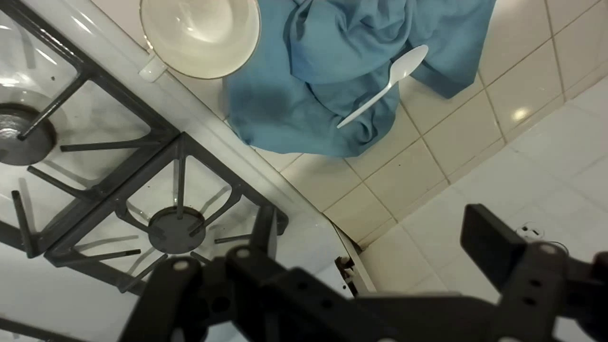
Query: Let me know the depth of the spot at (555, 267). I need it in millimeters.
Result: Approx. 104 mm
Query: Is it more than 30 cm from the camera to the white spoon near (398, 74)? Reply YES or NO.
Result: YES
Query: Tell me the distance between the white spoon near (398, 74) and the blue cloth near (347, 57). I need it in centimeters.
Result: Approx. 8.5 cm
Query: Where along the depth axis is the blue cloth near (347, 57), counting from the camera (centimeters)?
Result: Approx. 35.9 cm
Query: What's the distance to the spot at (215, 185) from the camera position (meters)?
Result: Approx. 0.507 m
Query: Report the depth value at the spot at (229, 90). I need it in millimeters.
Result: Approx. 373 mm
